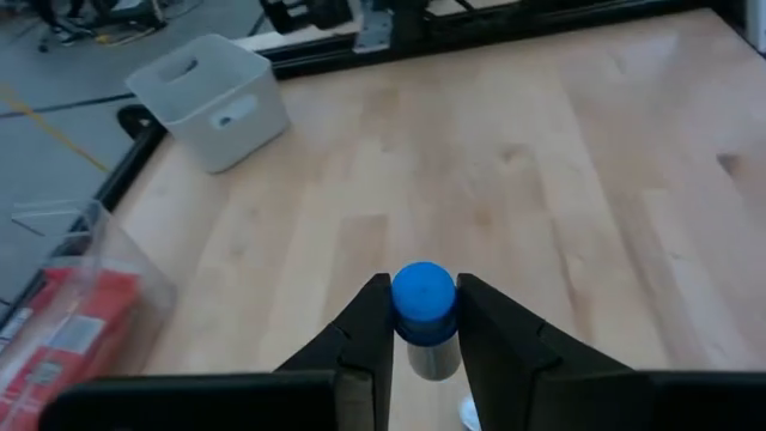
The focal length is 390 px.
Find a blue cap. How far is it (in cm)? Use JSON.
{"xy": [424, 285], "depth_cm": 9.6}
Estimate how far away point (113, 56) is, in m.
3.392
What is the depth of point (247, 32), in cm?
302.7
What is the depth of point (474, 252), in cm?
31.6
